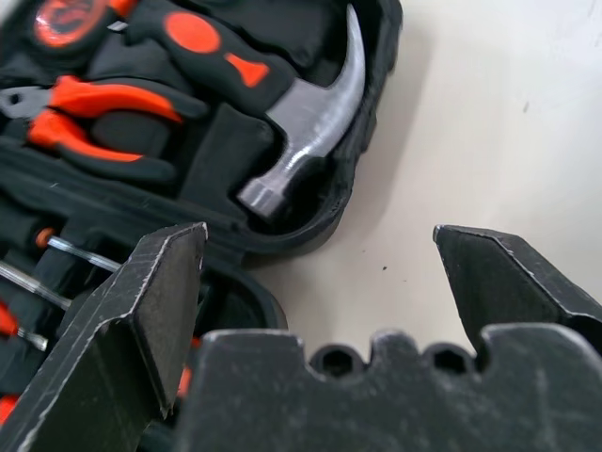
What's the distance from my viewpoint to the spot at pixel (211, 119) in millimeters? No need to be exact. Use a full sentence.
The spot at pixel (211, 119) is at a depth of 169 millimeters.
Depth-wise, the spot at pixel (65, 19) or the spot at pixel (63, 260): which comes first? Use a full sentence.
The spot at pixel (65, 19) and the spot at pixel (63, 260) differ in depth, and the closer of them is the spot at pixel (63, 260).
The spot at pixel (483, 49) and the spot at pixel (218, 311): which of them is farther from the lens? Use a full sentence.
Of the spot at pixel (483, 49) and the spot at pixel (218, 311), the one farther from the camera is the spot at pixel (483, 49).
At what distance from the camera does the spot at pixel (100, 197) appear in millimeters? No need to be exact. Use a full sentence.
Along the camera's viewing axis, the spot at pixel (100, 197) is 169 millimeters out.
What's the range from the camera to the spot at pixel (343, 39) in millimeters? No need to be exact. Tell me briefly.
The spot at pixel (343, 39) sits 171 millimeters from the camera.
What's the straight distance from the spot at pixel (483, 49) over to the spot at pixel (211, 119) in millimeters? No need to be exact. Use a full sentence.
The vector from the spot at pixel (483, 49) to the spot at pixel (211, 119) has a length of 131 millimeters.
